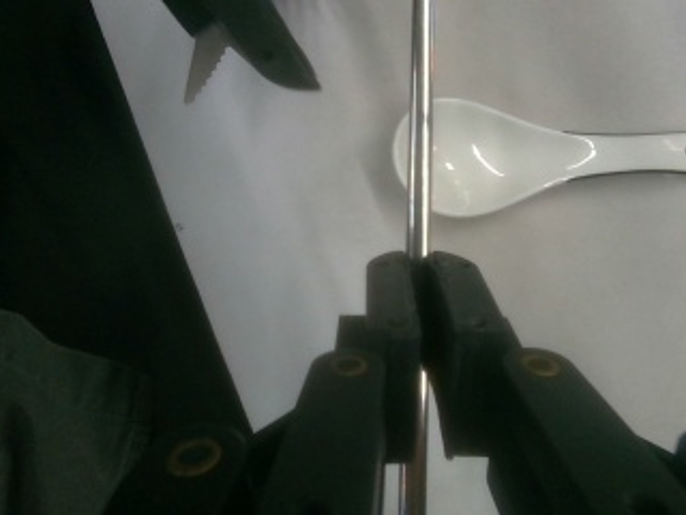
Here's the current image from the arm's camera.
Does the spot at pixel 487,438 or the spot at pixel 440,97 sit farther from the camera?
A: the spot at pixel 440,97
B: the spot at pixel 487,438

A

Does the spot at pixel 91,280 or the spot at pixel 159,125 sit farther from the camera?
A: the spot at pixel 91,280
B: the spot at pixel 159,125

A

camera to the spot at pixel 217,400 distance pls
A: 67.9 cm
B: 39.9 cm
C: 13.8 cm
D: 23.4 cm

D

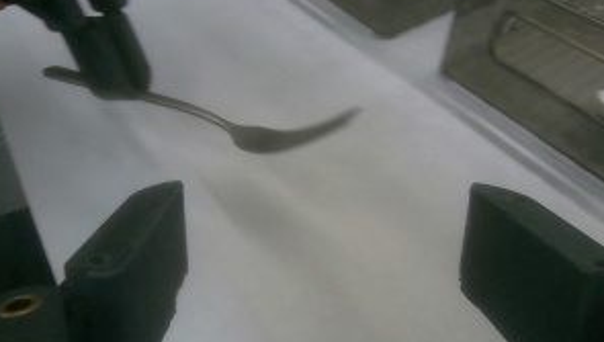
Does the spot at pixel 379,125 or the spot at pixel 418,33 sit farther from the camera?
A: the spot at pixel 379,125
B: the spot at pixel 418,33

B

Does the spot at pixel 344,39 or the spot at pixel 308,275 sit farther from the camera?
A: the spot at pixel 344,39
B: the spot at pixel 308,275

A

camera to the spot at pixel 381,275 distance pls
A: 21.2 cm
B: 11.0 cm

A

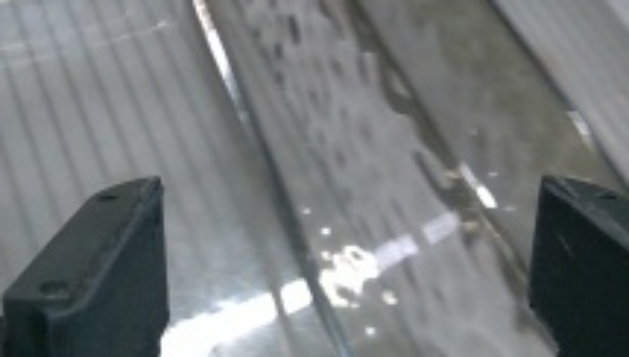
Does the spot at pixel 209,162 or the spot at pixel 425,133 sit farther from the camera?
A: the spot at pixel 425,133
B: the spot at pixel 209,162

B

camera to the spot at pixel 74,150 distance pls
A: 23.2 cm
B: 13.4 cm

A

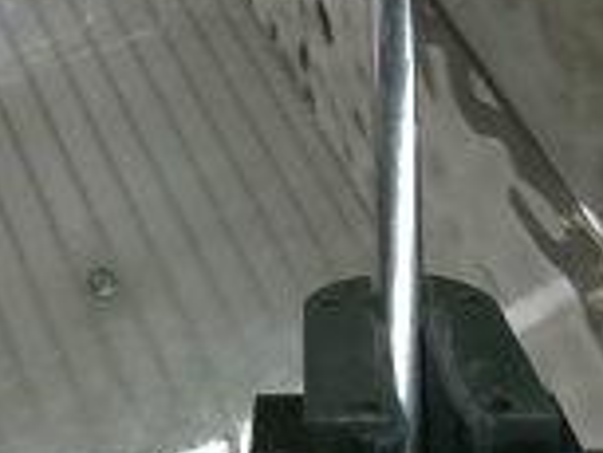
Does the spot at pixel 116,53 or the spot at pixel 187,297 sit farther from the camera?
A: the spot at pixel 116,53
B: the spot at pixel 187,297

A

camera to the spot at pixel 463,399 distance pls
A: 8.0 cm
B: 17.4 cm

A

